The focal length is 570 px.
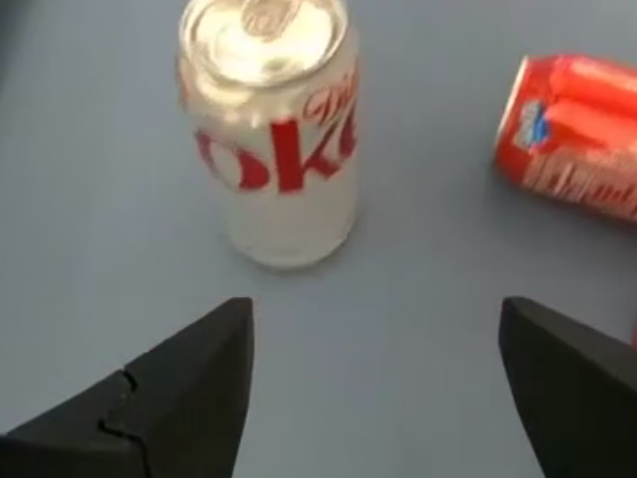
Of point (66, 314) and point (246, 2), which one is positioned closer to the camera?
point (246, 2)

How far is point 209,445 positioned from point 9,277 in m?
0.240

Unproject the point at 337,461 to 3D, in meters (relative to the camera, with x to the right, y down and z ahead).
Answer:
(0.007, 0.089, 0.232)

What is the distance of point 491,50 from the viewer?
34.0 cm

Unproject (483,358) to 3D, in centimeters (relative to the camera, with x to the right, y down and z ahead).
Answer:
(7.2, 5.2, 25.0)

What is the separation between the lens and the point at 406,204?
0.949ft

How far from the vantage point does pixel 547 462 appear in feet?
0.292

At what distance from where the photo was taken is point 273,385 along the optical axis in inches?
9.79

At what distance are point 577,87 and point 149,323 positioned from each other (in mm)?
214

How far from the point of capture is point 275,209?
0.730 feet

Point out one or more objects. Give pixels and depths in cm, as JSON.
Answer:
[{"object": "standing silver can", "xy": [268, 123], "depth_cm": 17.7}]

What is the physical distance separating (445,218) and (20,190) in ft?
0.728

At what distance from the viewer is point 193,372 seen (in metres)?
0.074

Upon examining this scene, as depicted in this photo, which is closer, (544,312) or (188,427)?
(188,427)

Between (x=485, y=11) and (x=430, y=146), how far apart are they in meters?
0.116

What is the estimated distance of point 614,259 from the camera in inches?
10.60

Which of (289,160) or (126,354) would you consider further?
(126,354)

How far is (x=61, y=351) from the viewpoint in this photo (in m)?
0.257
